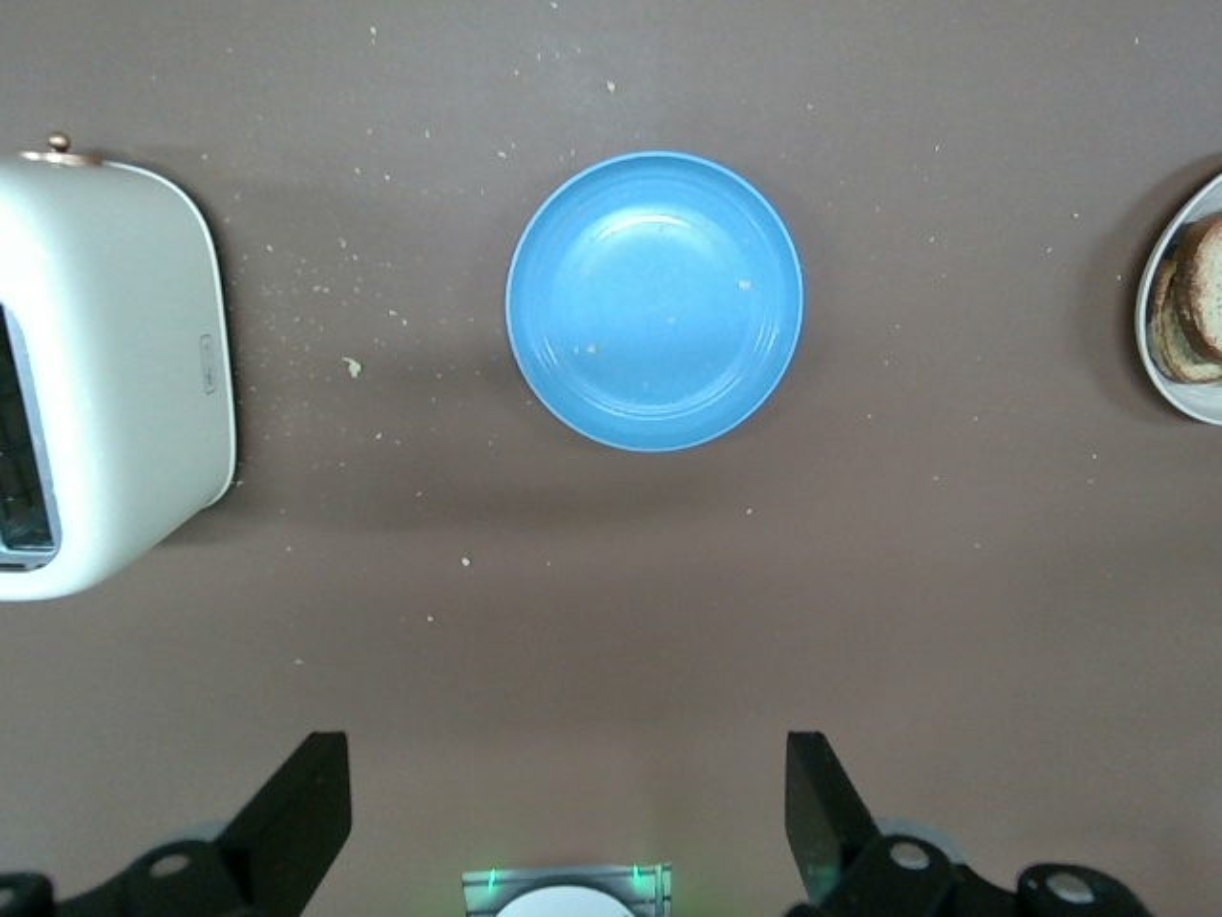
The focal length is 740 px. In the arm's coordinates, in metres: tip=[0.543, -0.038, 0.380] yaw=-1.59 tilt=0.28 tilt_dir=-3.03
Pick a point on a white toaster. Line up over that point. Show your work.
White toaster: at (117, 390)
Spot straight below the gripper: (579, 360)
Error right in the picture: about -0.237 m
Error up in the picture: about 0.021 m, ignoring height (the point only appears below the landing spot because of the viewpoint)
Picture right, in the arm's axes = (cos(yaw), sin(yaw)) = (cos(-1.59), sin(-1.59)) = (-0.019, -1.000)
Picture up, in the arm's axes = (-sin(yaw), cos(yaw)) = (1.000, -0.019)
Move = error right * picture right + error up * picture up = -0.237 * (-0.019, -1.000) + 0.021 * (1.000, -0.019) = (0.026, 0.237) m
Goal = tip + move = (0.543, -0.038) + (0.026, 0.237) = (0.569, 0.199) m
Length of the move = sqrt(0.026^2 + 0.237^2) = 0.238 m
Lined up before the move (within 0.02 m)? 0.238 >= 0.02, so no
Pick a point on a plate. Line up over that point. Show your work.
Plate: at (655, 285)
Spot straight below the gripper: (579, 360)
Error right in the picture: about 0.054 m
Error up in the picture: about 0.050 m
Picture right, in the arm's axes = (cos(yaw), sin(yaw)) = (cos(-1.59), sin(-1.59)) = (-0.019, -1.000)
Picture up, in the arm's axes = (-sin(yaw), cos(yaw)) = (1.000, -0.019)
Move = error right * picture right + error up * picture up = 0.054 * (-0.019, -1.000) + 0.050 * (1.000, -0.019) = (0.049, -0.055) m
Goal = tip + move = (0.543, -0.038) + (0.049, -0.055) = (0.592, -0.093) m
Length of the move = sqrt(0.049^2 + (-0.055)^2) = 0.074 m
Lined up before the move (within 0.02 m)? 0.074 >= 0.02, so no
